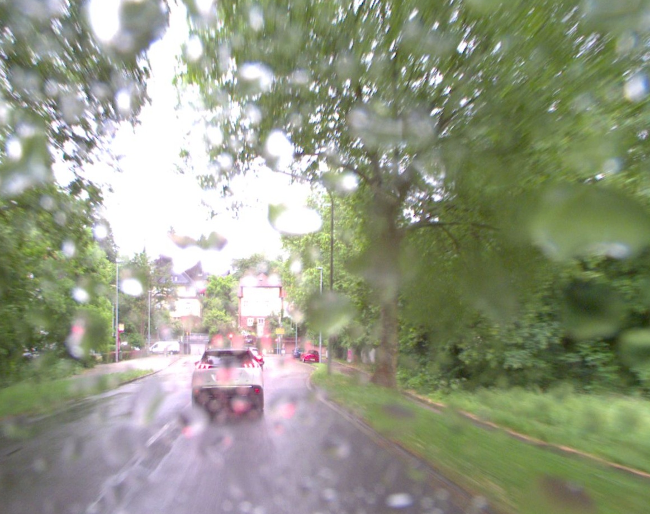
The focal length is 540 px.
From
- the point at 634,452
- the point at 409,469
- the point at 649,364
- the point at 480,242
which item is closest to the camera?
the point at 409,469

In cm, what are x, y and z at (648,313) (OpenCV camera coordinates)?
(1599, 306, 2966)

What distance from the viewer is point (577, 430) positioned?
1796 cm

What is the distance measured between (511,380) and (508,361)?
347cm

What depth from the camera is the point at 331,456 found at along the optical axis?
7.17 m

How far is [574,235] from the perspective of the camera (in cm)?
1796

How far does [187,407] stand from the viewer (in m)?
11.8

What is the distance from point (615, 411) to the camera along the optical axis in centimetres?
2043

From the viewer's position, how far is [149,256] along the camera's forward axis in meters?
76.5

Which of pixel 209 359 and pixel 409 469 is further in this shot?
pixel 209 359

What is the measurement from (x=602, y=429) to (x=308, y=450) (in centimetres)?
1355

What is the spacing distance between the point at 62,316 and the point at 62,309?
4070 millimetres

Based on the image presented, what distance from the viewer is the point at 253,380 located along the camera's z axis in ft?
39.9

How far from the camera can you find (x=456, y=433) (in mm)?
8433

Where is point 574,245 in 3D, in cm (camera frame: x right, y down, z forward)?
(743, -18, 1797)

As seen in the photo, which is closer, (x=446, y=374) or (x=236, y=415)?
(x=236, y=415)

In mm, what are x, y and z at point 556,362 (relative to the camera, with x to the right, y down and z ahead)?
(12710, 6011, 31736)

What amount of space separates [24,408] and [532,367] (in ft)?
83.1

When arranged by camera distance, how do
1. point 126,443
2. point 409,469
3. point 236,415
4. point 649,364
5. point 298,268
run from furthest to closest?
point 298,268, point 649,364, point 236,415, point 126,443, point 409,469

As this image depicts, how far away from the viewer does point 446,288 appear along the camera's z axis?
26.6 meters

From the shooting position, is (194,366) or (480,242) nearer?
(194,366)

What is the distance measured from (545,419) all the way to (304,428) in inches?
560

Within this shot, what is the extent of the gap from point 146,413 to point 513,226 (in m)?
11.8
